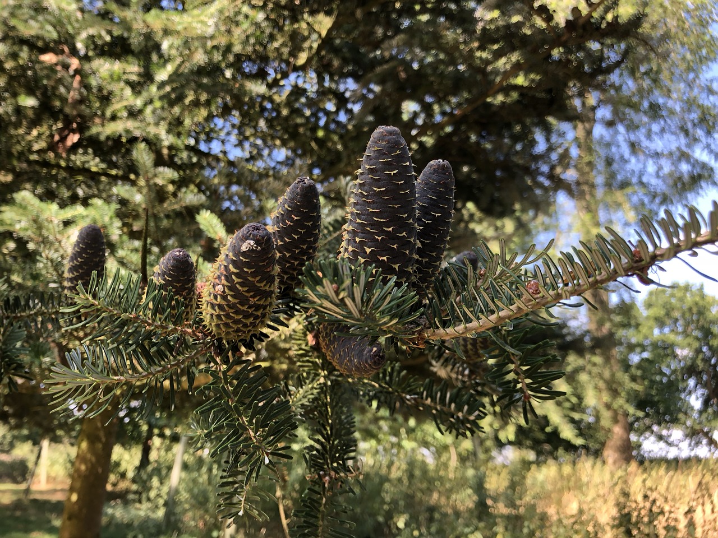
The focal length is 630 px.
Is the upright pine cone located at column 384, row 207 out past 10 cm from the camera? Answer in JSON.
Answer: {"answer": true}
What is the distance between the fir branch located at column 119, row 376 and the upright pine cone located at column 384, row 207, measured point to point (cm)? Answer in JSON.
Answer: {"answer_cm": 15.4}
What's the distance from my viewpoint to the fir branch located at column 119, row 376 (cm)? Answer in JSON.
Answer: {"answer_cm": 30.9}
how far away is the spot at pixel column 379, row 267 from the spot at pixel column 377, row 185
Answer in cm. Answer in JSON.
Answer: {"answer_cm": 3.9}
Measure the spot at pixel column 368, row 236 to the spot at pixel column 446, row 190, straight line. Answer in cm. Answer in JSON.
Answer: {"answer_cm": 6.2}
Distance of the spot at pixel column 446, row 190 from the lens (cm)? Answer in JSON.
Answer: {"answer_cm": 33.7}
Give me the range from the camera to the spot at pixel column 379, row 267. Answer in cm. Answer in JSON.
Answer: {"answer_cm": 29.8}
